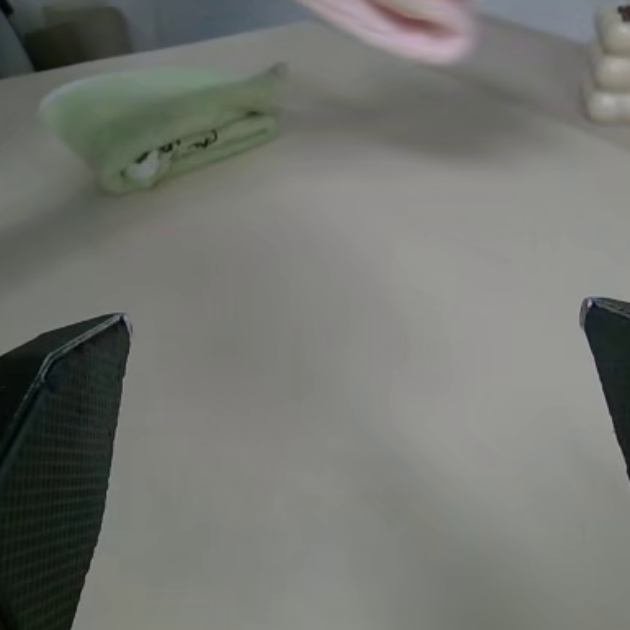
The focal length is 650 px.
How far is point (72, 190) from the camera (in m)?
0.46
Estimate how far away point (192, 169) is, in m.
0.47
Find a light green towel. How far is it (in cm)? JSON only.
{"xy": [141, 126], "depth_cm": 44.2}
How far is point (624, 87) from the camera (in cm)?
51.4
